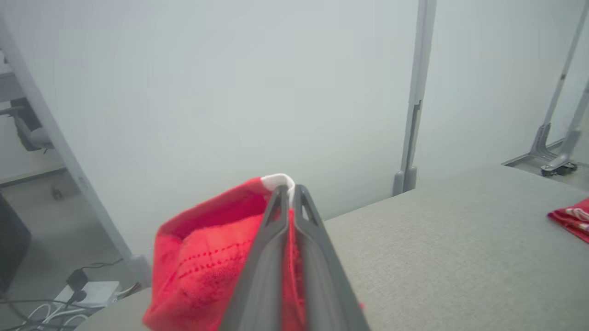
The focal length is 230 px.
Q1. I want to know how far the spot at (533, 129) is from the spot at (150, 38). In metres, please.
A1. About 1.586m

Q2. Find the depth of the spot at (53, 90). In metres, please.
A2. About 0.415m

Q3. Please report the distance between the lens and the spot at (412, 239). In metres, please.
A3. About 0.403m

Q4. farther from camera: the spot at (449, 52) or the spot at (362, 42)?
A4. The spot at (449, 52)

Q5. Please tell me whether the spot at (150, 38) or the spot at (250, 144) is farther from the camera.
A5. The spot at (250, 144)

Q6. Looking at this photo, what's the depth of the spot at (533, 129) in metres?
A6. About 1.053m

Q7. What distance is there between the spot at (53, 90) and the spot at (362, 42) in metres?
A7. About 0.723m

